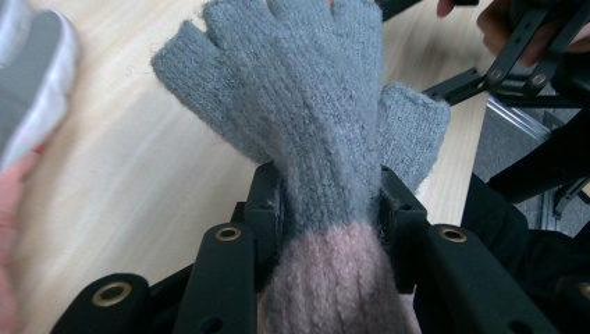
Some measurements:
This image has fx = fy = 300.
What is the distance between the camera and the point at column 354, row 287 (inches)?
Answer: 2.8 inches
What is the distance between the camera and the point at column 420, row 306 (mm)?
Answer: 71 millimetres
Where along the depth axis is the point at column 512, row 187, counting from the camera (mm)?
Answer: 484 millimetres
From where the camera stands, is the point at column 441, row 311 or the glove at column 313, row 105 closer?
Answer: the point at column 441, row 311
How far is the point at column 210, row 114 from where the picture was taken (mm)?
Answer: 97 millimetres
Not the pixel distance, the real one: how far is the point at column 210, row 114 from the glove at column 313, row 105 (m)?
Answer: 0.034 metres
